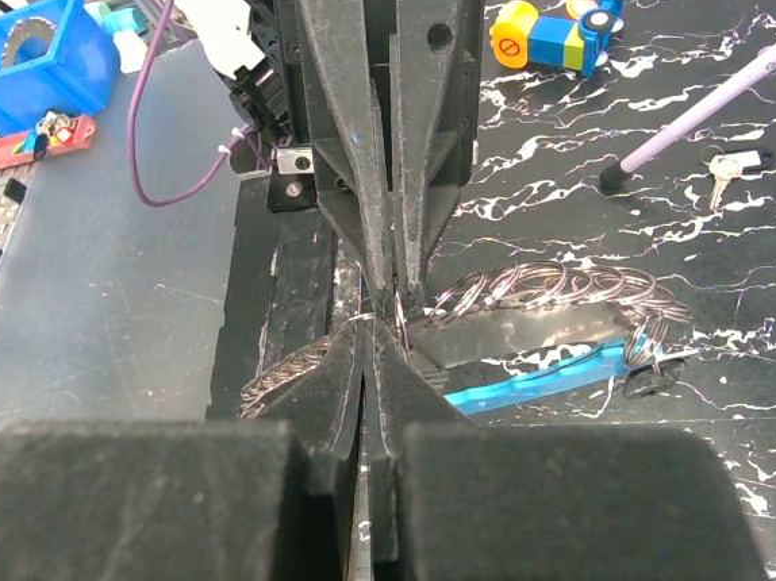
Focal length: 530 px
* **forward reach from fingertips to the small silver key:** 27.6 centimeters
* **lateral gap from the jaws to the small silver key:** 31.0 centimeters to the right
